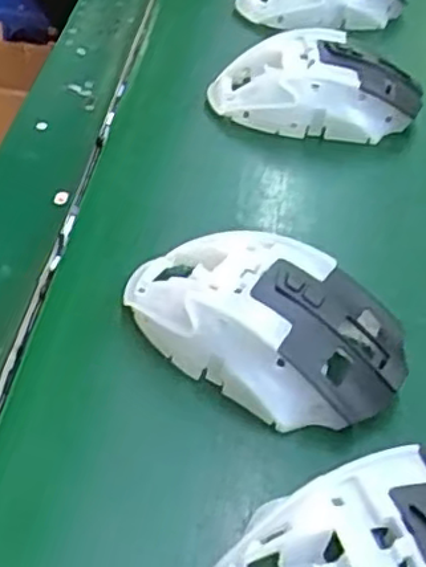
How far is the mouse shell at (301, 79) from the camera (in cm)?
44.2
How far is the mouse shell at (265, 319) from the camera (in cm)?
31.5
